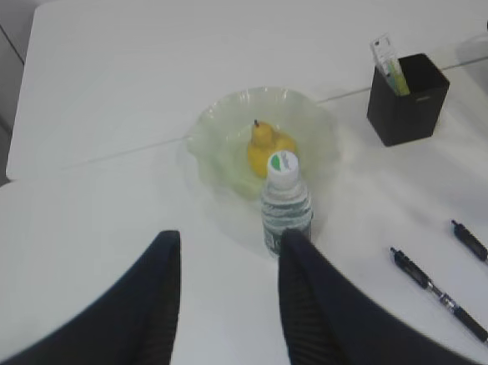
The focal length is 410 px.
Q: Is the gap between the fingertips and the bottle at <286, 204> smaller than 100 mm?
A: no
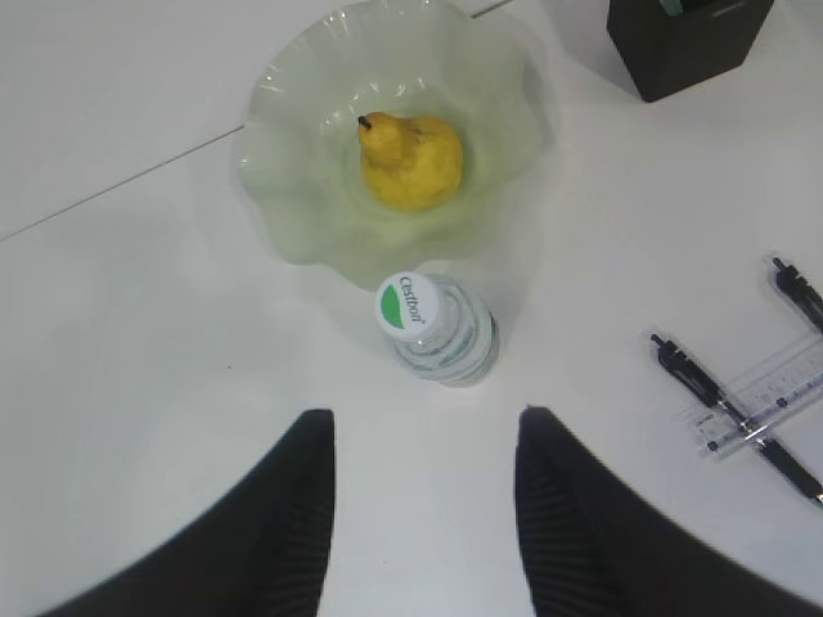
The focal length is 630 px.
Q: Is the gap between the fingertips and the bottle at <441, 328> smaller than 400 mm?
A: yes
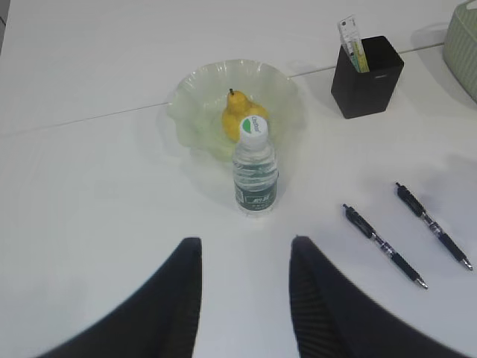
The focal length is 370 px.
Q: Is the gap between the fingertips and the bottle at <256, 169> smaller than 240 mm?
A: no
